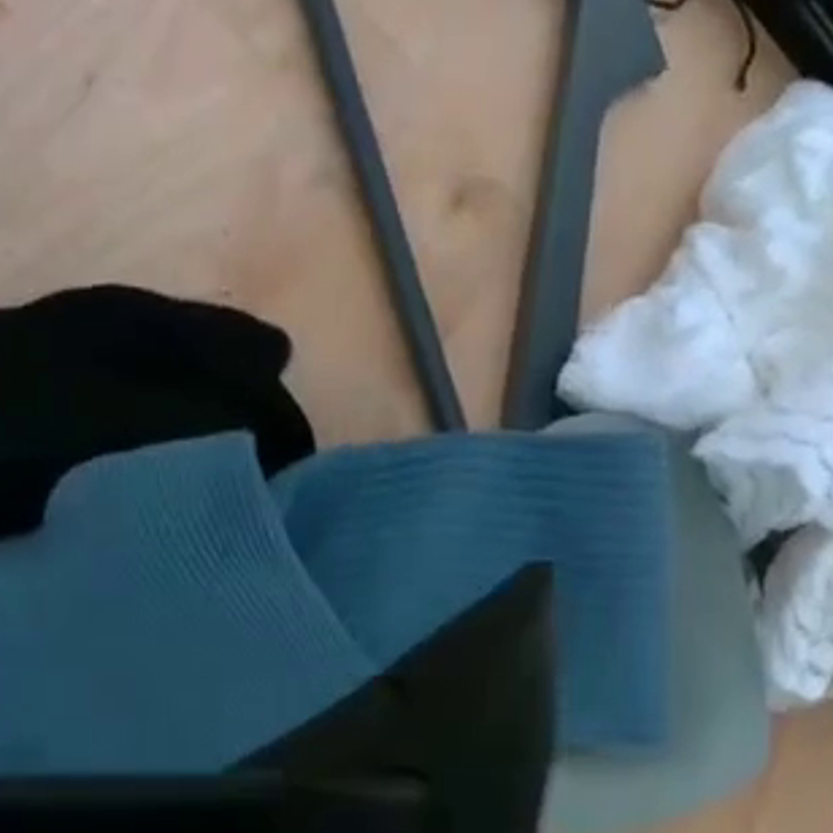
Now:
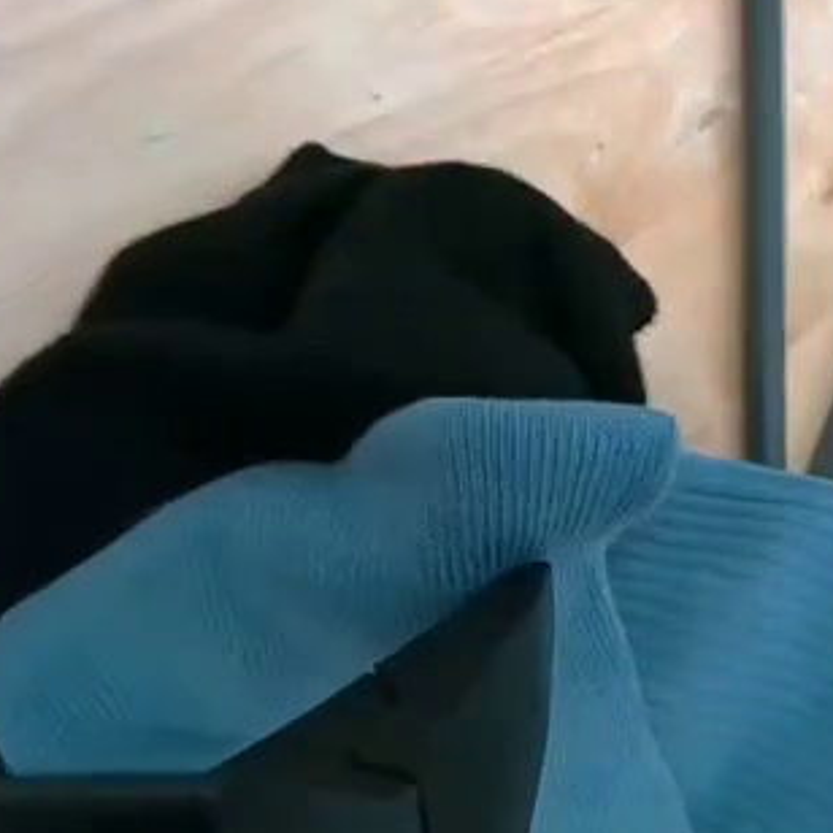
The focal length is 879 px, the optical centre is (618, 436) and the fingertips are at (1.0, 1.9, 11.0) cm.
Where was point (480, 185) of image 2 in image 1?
[93, 295]
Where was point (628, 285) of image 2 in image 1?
[260, 336]
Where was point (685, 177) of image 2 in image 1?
[316, 228]
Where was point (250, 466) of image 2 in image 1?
out of view
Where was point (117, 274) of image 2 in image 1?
out of view
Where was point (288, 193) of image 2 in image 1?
out of view
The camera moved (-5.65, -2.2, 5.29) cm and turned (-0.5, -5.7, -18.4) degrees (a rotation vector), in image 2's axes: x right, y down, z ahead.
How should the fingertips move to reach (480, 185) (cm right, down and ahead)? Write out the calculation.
Same point in image 1: (93, 295)
Lens distortion: small
With the camera's turn undone = (93, 295) rotated by (0.5, 5.7, 18.4) degrees = (271, 157)
Shift in x = 271 - 480 = -209 px
Pixels from centre = 271 - 618 = -347 px
Depth = (focal length * move right - pixels from centre * move ahead) / shift = (879 * (-5.65) - (-347) * 5.29) / (-209) = (-4966.35 - (-1835.63)) / (-209) = -3130.72 / (-209) = 15.0 cm
Right of the camera = (x - centre x) * depth / focal length = (480 - 618) * 15.0 / 879 = -2.4 cm
Down from the camera = (y - centre y) * depth / focal length = (185 - 436) * 15.0 / 879 = -4.3 cm
From the fingertips = (right, down, depth) - fingertips = (-2.4, -4.3, 15.0) - (1.0, 1.9, 11.0) = (-3.4, -6.2, 4.0) cm
Would the fingertips close on that exact spot? no
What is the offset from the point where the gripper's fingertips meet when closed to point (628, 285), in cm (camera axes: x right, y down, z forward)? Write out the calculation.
Same point in image 1: (260, 336)
Lens distortion: small
With the camera's turn undone = (260, 336) rotated by (0.5, 5.7, 18.4) degrees = (405, 241)
Shift in x = 405 - 628 = -223 px
Pixels from centre = 405 - 618 = -213 px
Depth = (focal length * move right - pixels from centre * move ahead) / shift = (879 * (-5.65) - (-213) * 5.29) / (-223) = (-4966.35 - (-1126.77)) / (-223) = -3839.58 / (-223) = 17.2 cm
Right of the camera = (x - centre x) * depth / focal length = (628 - 618) * 17.2 / 879 = 0.2 cm
Down from the camera = (y - centre y) * depth / focal length = (285 - 436) * 17.2 / 879 = -3.0 cm
From the fingertips = (right, down, depth) - fingertips = (0.2, -3.0, 17.2) - (1.0, 1.9, 11.0) = (-0.8, -4.9, 6.2) cm
Would the fingertips close on that exact spot? no
